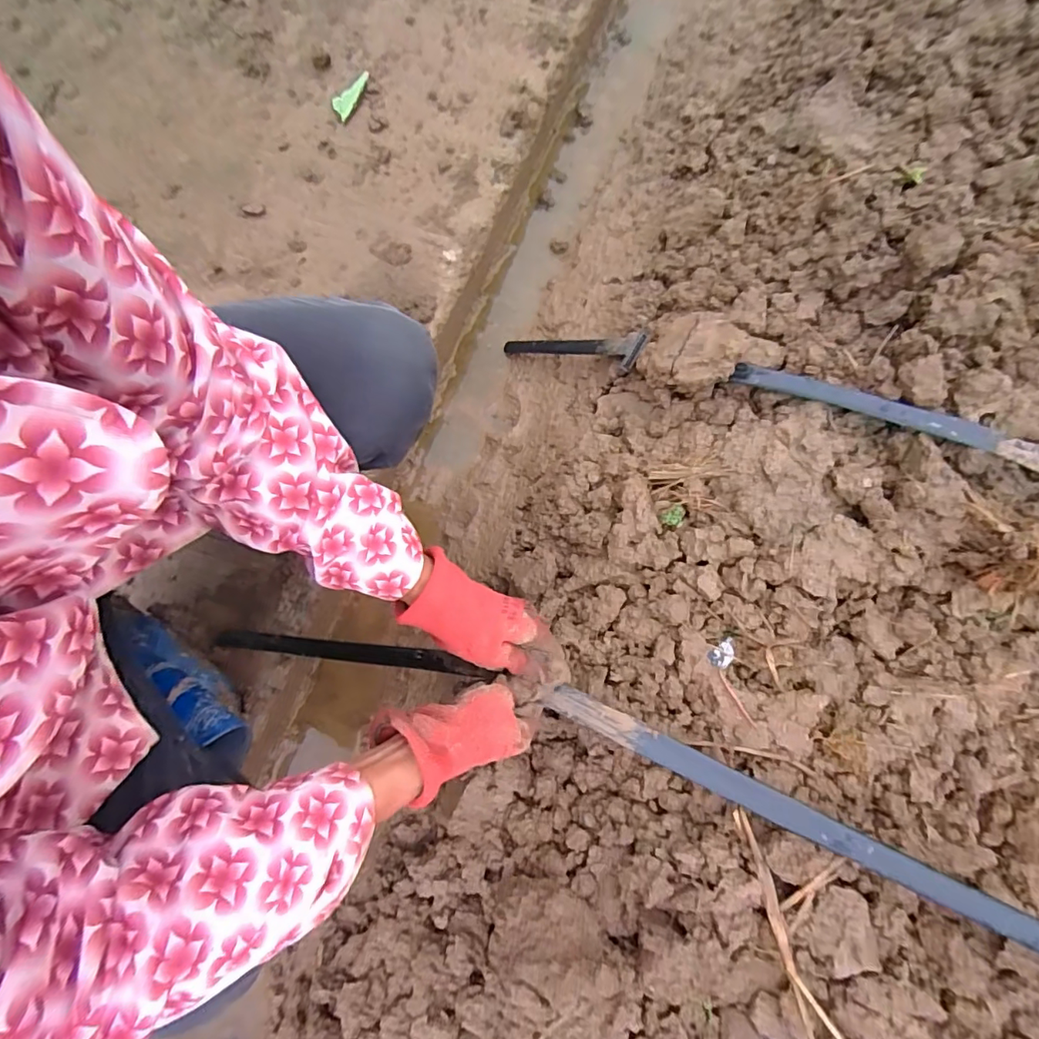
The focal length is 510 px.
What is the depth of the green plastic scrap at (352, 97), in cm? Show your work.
Opposite edges: (369, 72), (335, 116)
Actual size ~ 8.6 cm
Size in the image = sqrt((369 - 335)**2 + (116 - 72)**2) = 56 px
Distance = focal length * actual size / size in the image = 510 * 8.6 / 56 = 78.3 cm
